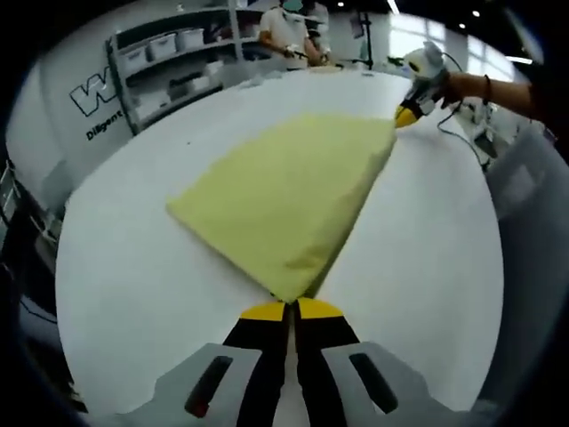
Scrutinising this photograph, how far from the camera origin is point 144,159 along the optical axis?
14.63 inches

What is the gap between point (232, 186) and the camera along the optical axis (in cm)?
22.4

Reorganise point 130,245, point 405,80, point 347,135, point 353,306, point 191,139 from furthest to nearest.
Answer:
point 405,80 > point 191,139 > point 347,135 > point 130,245 > point 353,306

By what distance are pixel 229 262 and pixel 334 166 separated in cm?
16.8

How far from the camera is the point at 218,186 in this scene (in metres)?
0.230

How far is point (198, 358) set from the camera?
0.048 metres

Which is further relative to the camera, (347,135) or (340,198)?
(347,135)

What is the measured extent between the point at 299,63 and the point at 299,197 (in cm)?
170.8

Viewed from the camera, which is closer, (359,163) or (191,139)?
(359,163)

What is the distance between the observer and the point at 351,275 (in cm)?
14.1

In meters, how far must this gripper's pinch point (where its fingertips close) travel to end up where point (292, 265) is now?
0.019

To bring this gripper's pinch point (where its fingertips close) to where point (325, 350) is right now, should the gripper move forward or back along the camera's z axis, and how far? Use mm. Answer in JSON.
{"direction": "back", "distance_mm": 67}

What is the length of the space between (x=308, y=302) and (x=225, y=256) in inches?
3.69

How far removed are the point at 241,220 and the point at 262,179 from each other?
6.6cm

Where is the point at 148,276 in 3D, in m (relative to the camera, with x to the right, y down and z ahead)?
(-0.152, 0.068, 0.155)

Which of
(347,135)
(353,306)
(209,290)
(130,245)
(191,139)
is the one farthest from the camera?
(191,139)

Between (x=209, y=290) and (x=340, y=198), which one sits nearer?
(x=209, y=290)

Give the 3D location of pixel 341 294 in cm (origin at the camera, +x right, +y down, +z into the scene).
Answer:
(4.1, 6.2, 13.2)

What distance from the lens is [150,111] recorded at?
1.314m

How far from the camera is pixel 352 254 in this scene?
0.501ft

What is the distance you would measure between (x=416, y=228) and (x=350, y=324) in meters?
0.117

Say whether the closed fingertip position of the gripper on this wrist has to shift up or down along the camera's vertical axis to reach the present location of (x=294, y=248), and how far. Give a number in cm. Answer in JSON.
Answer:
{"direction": "up", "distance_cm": 2.2}

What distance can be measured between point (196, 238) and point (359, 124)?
0.345m

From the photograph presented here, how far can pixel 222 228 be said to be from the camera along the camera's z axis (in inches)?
7.18

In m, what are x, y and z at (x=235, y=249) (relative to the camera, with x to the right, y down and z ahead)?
(-0.048, 0.033, 0.163)

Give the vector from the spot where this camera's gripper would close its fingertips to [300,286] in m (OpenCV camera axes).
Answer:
(0.011, 0.002, 0.003)

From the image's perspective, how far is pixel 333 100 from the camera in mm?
470
